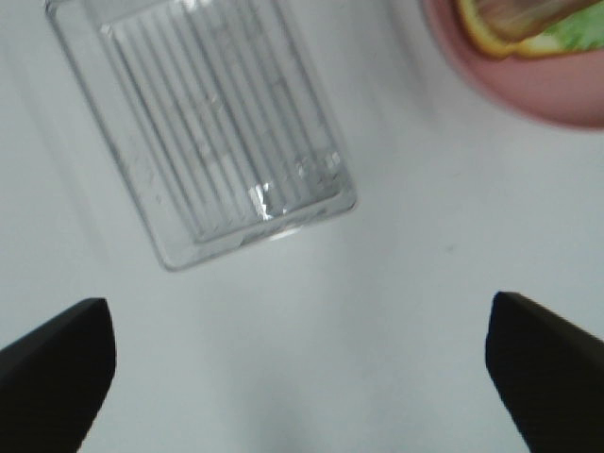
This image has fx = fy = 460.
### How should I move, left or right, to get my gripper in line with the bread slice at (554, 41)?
Right.

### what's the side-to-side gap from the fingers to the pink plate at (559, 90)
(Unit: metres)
Right: 0.175 m.

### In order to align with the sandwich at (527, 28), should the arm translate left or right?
Right.

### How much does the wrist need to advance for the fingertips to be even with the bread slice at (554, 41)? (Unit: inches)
8.0 in.

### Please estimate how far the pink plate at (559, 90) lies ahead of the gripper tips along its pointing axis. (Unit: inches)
8.4 in.

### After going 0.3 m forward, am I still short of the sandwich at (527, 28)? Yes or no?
No.

